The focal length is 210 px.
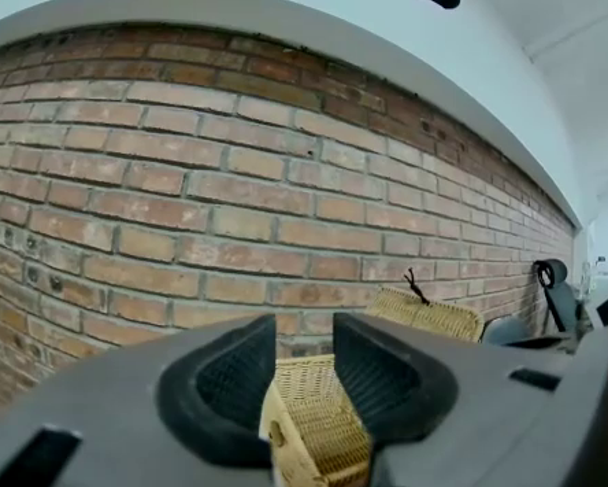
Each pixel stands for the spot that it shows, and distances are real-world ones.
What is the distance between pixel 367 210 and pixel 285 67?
1.193 ft

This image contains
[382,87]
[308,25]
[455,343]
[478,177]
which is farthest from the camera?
[478,177]

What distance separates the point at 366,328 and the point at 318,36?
1.617 feet

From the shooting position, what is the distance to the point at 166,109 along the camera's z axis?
294 millimetres

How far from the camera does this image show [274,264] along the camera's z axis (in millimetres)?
368

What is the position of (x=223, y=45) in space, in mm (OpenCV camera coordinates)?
(-176, -420, 310)

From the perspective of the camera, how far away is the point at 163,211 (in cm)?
30.8

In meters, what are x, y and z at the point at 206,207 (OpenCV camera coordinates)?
(-0.168, -0.058, 0.330)

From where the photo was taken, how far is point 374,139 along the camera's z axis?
0.425 meters

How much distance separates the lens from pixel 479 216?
0.558 meters

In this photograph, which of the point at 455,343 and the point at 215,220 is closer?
the point at 455,343

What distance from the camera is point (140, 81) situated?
0.269 m

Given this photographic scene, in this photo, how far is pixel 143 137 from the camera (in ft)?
0.939

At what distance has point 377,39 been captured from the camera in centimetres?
27.6

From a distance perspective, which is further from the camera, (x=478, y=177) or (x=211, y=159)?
(x=478, y=177)

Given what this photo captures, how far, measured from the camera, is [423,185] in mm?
472

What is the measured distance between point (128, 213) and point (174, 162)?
0.120m

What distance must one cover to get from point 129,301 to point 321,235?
36.7cm

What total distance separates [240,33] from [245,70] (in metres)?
0.110

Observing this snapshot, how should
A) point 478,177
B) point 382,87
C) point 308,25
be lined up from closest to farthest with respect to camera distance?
point 308,25, point 382,87, point 478,177

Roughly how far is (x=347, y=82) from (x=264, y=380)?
1.815 feet

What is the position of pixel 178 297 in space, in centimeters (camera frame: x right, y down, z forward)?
(-21.1, 9.5, 32.0)

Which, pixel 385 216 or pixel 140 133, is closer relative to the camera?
pixel 140 133
